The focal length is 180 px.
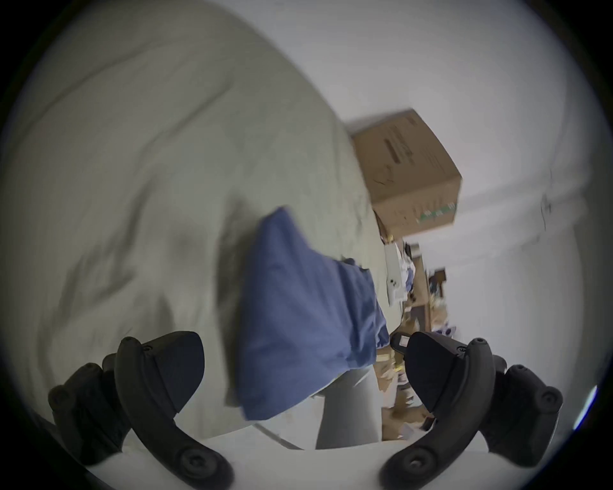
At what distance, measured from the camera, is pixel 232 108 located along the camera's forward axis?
186mm

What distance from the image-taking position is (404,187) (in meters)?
0.791

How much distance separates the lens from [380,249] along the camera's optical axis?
0.766 meters

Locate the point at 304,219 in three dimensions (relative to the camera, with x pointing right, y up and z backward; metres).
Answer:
(-0.004, 0.040, -0.268)

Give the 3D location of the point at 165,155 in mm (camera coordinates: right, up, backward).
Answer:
(-117, 75, -108)

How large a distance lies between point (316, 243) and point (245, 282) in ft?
0.464

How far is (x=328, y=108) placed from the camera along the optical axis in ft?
2.485

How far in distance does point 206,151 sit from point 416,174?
0.941m

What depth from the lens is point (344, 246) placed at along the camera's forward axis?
383 millimetres

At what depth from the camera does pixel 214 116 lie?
0.158 meters

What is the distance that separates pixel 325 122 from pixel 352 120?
1.871ft

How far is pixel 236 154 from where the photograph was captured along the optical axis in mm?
178

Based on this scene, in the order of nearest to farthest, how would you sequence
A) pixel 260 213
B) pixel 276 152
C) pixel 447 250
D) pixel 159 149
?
pixel 159 149
pixel 260 213
pixel 276 152
pixel 447 250

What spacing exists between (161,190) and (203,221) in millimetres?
46

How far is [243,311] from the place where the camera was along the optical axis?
161 mm

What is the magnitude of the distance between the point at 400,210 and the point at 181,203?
3.239ft

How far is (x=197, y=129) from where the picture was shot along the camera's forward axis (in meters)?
0.137

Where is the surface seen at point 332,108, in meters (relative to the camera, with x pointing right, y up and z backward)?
(0.150, 0.818, -0.871)

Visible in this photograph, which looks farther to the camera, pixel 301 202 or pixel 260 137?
pixel 301 202

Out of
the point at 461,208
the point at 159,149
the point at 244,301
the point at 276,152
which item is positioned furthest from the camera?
the point at 461,208

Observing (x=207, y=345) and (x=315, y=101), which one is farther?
(x=315, y=101)

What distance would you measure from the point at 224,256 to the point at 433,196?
957mm

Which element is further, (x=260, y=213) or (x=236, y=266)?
(x=260, y=213)
